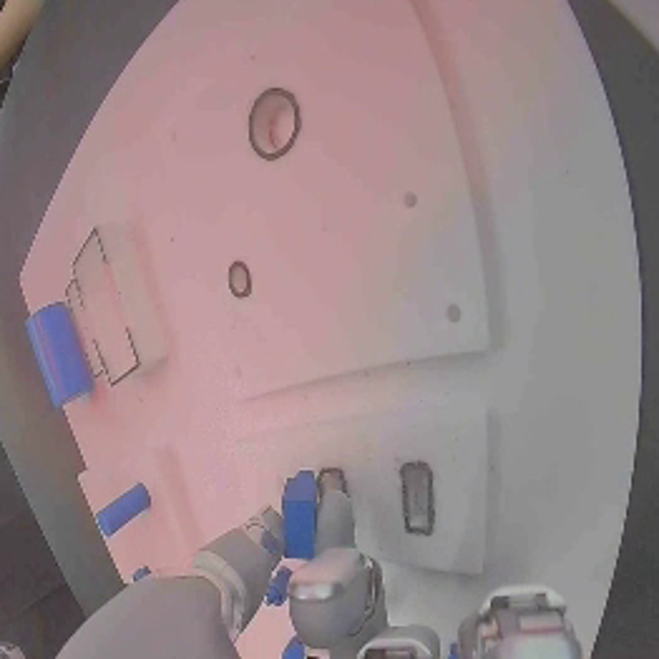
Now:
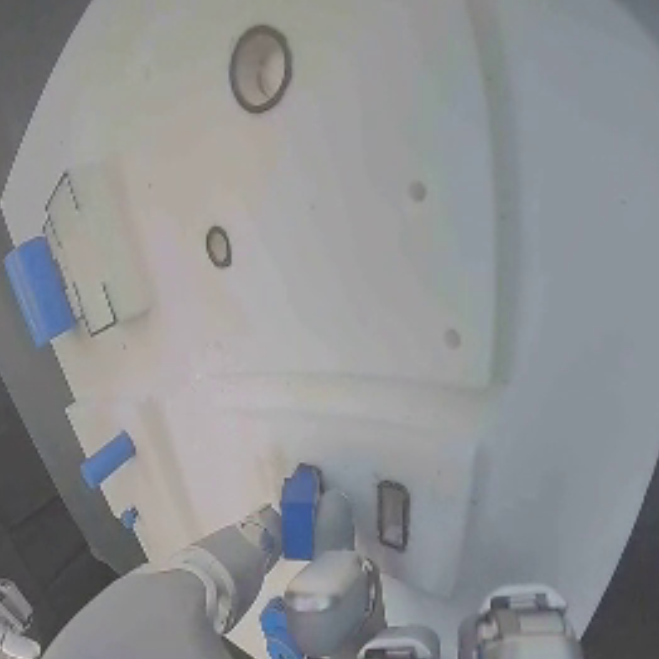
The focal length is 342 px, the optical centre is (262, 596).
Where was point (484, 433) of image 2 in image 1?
[490, 398]
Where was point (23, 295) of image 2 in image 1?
[44, 353]
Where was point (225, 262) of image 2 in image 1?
[245, 292]
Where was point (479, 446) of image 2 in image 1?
[488, 411]
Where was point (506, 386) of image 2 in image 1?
[503, 348]
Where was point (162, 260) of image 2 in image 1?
[182, 303]
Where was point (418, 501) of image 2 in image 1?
[440, 477]
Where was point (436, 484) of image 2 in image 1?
[454, 455]
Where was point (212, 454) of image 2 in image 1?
[230, 490]
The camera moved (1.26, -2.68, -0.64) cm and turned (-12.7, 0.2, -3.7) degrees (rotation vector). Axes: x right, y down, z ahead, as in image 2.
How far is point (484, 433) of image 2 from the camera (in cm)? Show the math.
Same point in image 1: (490, 398)
Lens distortion: too large to triangulate
Depth ~ 8.2 cm
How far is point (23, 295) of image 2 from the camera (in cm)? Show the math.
Same point in image 1: (44, 353)
Lens distortion: too large to triangulate
Depth ~ 16.0 cm
